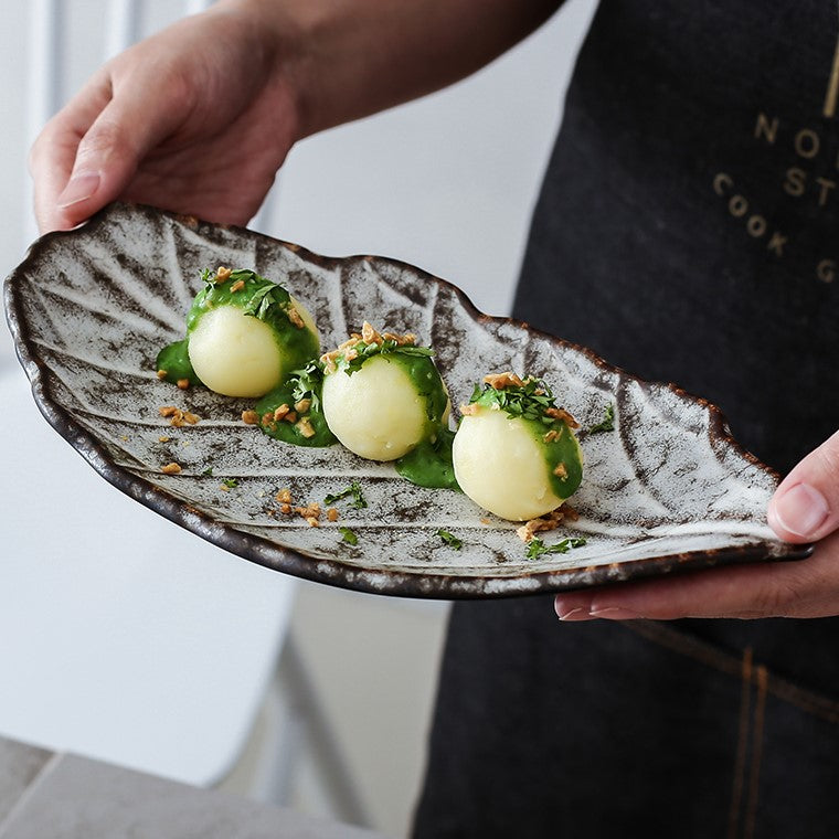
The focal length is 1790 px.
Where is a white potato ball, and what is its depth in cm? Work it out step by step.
Position in the image: (502, 466)
Opposite edges: (465, 416), (540, 514)
Size in the image = √((540 − 465)² + (514 − 416)²) = 123 px
True size ≈ 4.3 cm
Depth = focal length × true size / size in the image = 1790 × 4.3 / 123 = 62.6 cm
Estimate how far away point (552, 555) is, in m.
0.60
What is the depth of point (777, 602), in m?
0.59
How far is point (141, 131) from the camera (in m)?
0.74
